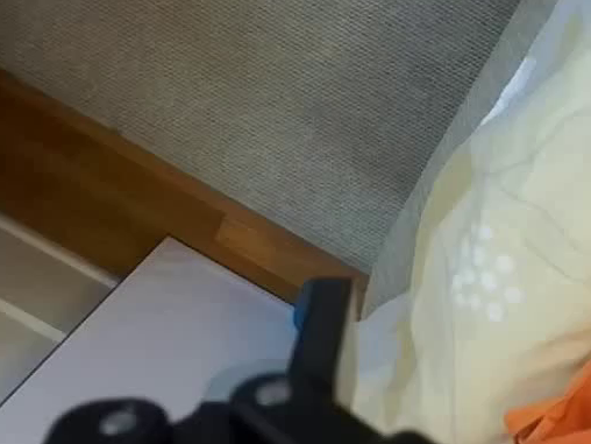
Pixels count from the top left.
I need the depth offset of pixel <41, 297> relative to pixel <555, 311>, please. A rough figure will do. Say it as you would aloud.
Seventy centimetres.
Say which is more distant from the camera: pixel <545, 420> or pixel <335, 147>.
Pixel <335, 147>.
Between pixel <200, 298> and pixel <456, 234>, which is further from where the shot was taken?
Pixel <200, 298>.
